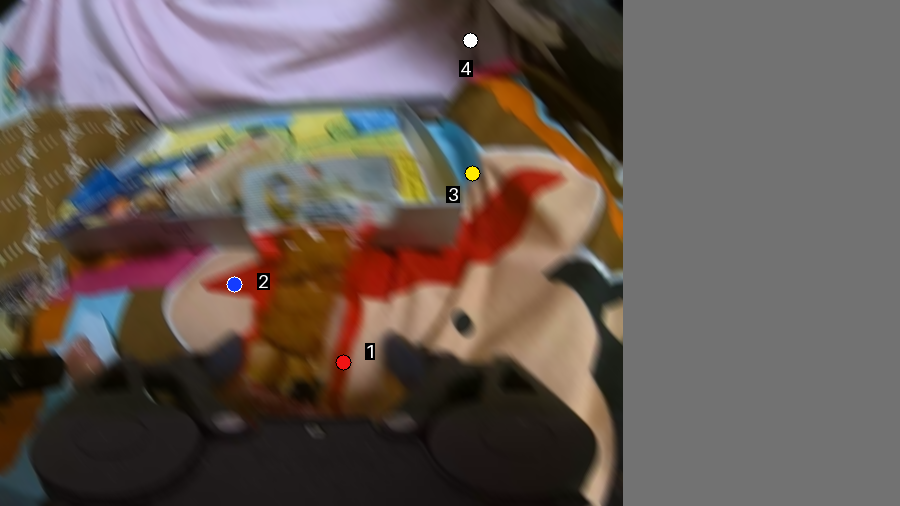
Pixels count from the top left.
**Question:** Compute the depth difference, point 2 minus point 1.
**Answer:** 35 mm

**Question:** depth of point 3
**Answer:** 209 mm

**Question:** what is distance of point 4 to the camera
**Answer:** 304 mm

